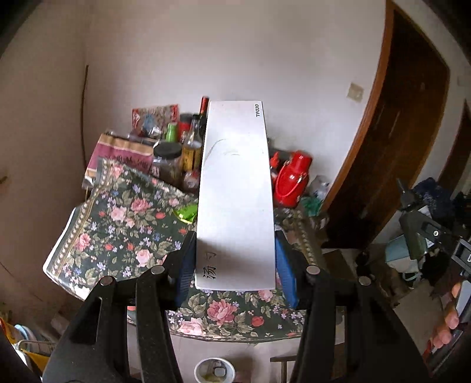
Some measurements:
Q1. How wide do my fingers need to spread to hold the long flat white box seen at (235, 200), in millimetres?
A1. The long flat white box seen at (235, 200): about 48 millimetres.

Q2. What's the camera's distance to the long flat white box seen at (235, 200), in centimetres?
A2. 11.5 centimetres or so.

